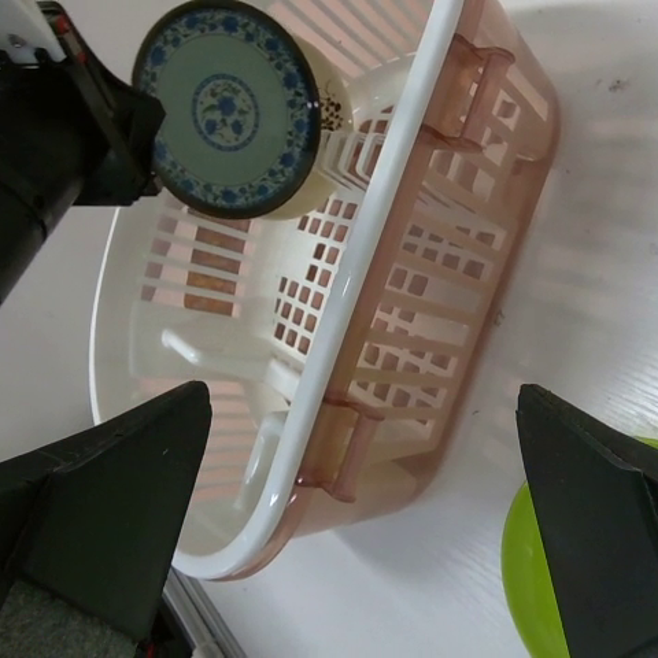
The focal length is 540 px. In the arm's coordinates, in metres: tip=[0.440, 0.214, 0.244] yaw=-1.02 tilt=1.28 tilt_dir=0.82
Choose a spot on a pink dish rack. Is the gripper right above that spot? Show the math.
Pink dish rack: pixel (332, 325)
Going straight down, the gripper lands at: (635, 445)
Offset right in the picture ≈ -0.074 m
Offset up in the picture ≈ 0.048 m
Picture right, in the arm's axes = (cos(yaw), sin(yaw)) = (cos(-1.02), sin(-1.02)) = (0.523, -0.852)
Picture up, in the arm's axes = (-sin(yaw), cos(yaw)) = (0.852, 0.523)
Move = offset right × picture right + offset up × picture up = -0.074 × (0.523, -0.852) + 0.048 × (0.852, 0.523) = (0.002, 0.088) m
Target = tip + move = (0.440, 0.214) + (0.002, 0.088) = (0.442, 0.302) m
Length of the move = √(0.002² + 0.088²) = 0.088 m
Lined up (within 0.02 m)? 0.088 ≥ 0.02, so no
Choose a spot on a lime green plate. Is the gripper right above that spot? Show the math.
Lime green plate: pixel (532, 606)
Going straight down, the gripper lands at: (635, 445)
Offset right in the picture ≈ -0.068 m
Offset up in the picture ≈ -0.090 m
Picture right, in the arm's axes = (cos(yaw), sin(yaw)) = (cos(-1.02), sin(-1.02)) = (0.523, -0.852)
Picture up, in the arm's axes = (-sin(yaw), cos(yaw)) = (0.852, 0.523)
Move = offset right × picture right + offset up × picture up = -0.068 × (0.523, -0.852) + (-0.090) × (0.852, 0.523) = (-0.112, 0.011) m
Target = tip + move = (0.440, 0.214) + (-0.112, 0.011) = (0.328, 0.225) m
Length of the move = √((-0.112)² + 0.011²) = 0.113 m
Lined up (within 0.02 m)? 0.113 ≥ 0.02, so no
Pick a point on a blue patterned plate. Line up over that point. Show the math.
Blue patterned plate: pixel (230, 78)
Going straight down, the gripper lands at: (635, 445)
Offset right in the picture ≈ -0.194 m
Offset up in the picture ≈ 0.263 m
Picture right, in the arm's axes = (cos(yaw), sin(yaw)) = (cos(-1.02), sin(-1.02)) = (0.523, -0.852)
Picture up, in the arm's axes = (-sin(yaw), cos(yaw)) = (0.852, 0.523)
Move = offset right × picture right + offset up × picture up = -0.194 × (0.523, -0.852) + 0.263 × (0.852, 0.523) = (0.123, 0.303) m
Target = tip + move = (0.440, 0.214) + (0.123, 0.303) = (0.563, 0.517) m
Length of the move = √(0.123² + 0.303²) = 0.327 m
Lined up to begin with (within 0.02 m)? 0.327 ≥ 0.02, so no
